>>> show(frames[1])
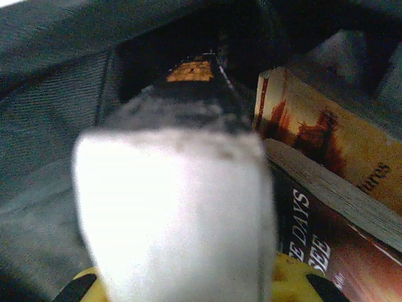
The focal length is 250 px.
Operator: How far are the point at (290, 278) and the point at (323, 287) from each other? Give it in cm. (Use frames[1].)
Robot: 0.8 cm.
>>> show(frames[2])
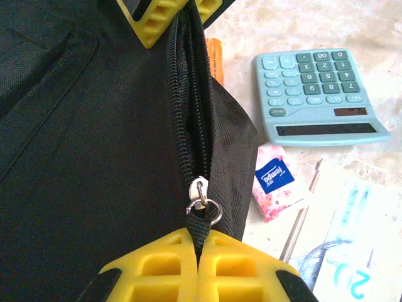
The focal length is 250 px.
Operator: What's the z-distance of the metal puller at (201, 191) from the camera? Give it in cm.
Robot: 8.3 cm.
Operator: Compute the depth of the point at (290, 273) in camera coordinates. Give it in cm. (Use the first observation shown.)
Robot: 7.1 cm.
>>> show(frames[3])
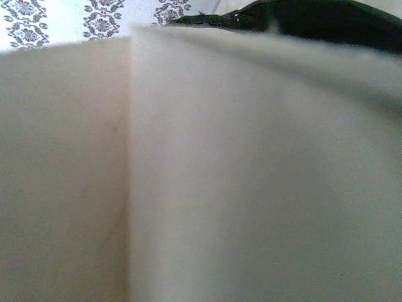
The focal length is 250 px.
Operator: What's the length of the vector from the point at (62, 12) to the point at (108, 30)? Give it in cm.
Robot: 8.7 cm.
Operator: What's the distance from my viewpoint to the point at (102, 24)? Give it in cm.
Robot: 51.2 cm.
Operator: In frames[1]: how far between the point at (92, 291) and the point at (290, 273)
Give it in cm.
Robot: 5.5 cm.
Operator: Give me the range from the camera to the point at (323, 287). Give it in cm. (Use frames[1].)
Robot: 6.6 cm.
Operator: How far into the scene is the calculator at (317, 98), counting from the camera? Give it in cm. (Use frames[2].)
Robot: 27.9 cm.
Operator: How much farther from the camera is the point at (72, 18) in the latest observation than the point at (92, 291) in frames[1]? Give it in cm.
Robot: 42.1 cm.
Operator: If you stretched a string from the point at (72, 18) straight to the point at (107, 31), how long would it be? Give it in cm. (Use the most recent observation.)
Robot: 7.0 cm.
